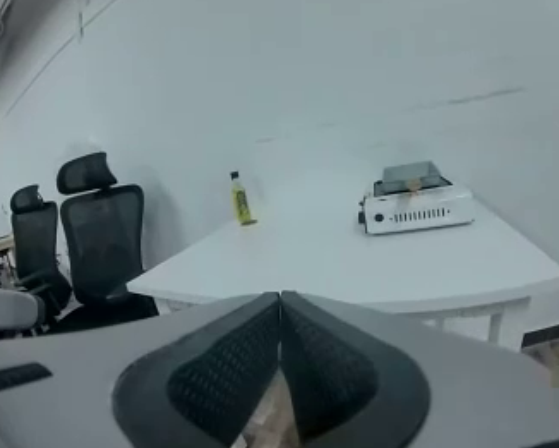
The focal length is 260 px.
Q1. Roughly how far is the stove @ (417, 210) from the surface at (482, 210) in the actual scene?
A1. Around 21.6 centimeters, point to point.

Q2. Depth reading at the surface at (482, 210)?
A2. Maybe 59.9 centimeters.

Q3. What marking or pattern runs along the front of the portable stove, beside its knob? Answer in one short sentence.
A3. There is a row of narrow dark vertical slots.

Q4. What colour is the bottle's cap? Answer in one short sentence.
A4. The bottle's cap is black.

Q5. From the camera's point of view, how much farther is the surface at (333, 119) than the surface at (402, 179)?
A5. by 16.2 centimeters

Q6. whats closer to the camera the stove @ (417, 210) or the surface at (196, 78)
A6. The stove @ (417, 210) is closer to the camera.

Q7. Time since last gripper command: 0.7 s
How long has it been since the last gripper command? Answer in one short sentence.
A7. It has been 0.7 s since the last gripper command.

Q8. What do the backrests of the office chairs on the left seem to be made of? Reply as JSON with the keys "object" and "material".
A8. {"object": "office chair backrests", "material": "mesh"}

